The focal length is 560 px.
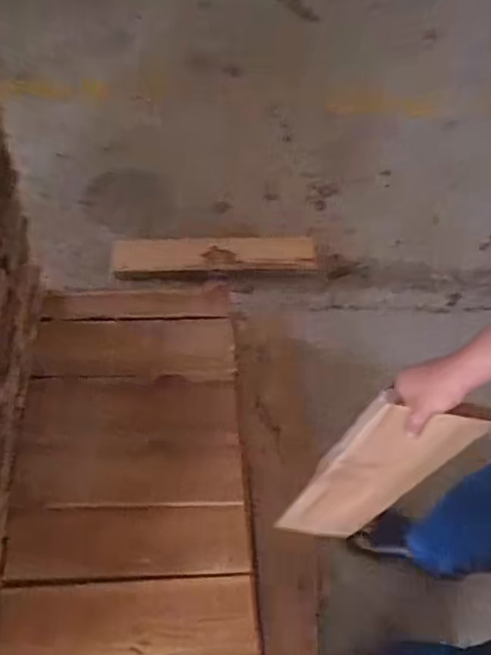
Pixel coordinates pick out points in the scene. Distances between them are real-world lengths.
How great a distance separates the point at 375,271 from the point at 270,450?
31.94 inches

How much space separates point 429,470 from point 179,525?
1.716 ft

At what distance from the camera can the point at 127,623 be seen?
1.021m

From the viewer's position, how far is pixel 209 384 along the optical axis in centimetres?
129.1

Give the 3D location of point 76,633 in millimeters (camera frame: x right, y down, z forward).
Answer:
(-314, 566, 995)

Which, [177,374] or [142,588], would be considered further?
[177,374]

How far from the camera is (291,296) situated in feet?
5.714

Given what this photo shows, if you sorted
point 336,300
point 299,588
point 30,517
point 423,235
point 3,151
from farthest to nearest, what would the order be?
point 423,235
point 336,300
point 299,588
point 30,517
point 3,151

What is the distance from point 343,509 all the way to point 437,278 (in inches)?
46.82

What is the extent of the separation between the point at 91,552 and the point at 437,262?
1461 millimetres

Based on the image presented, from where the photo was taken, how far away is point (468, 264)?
6.505ft

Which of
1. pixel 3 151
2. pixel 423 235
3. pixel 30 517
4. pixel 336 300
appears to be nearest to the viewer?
pixel 3 151

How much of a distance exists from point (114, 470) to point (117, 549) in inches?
6.13

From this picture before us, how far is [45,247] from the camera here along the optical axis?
177.8 cm

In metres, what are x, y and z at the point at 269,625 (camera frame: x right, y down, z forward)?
(0.048, 0.651, 1.216)

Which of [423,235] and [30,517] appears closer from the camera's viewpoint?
[30,517]

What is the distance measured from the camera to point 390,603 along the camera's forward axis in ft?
4.188

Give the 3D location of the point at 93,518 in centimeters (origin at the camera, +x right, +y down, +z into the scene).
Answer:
(-31.6, 39.3, 111.4)

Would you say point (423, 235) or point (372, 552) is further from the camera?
point (423, 235)

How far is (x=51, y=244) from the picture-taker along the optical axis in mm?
1774

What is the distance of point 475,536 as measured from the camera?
0.941 meters

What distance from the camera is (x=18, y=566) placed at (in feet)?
3.354

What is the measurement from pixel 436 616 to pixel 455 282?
1105mm
